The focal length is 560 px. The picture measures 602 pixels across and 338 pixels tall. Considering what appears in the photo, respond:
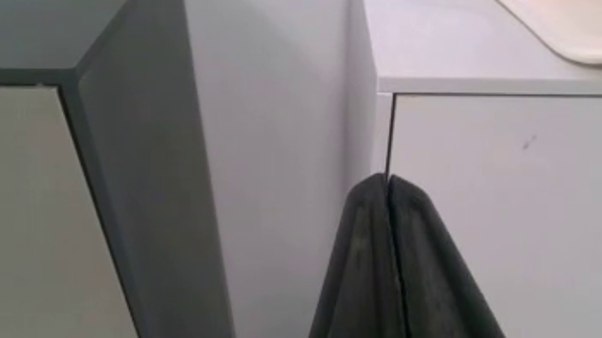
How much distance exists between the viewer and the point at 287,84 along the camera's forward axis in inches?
21.27

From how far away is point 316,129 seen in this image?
0.57 metres

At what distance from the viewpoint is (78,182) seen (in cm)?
32.8

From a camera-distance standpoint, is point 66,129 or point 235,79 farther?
point 235,79

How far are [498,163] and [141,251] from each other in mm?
243

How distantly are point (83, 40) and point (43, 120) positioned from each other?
5.0cm

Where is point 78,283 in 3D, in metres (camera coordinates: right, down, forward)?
(-0.147, 0.077, 0.378)

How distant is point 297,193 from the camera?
61.6 centimetres

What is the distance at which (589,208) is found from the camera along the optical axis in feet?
1.14

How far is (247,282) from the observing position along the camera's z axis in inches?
27.77

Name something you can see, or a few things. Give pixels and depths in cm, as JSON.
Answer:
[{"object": "cabinet", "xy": [547, 175], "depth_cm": 33.1}]

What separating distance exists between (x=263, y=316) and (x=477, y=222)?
1.515ft

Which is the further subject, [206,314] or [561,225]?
[206,314]

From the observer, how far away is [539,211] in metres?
0.34

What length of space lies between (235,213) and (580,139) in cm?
39.7

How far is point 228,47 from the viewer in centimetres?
52.2

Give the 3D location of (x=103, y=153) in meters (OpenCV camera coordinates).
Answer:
(-0.111, -0.008, 0.328)

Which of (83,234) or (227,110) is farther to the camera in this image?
(227,110)
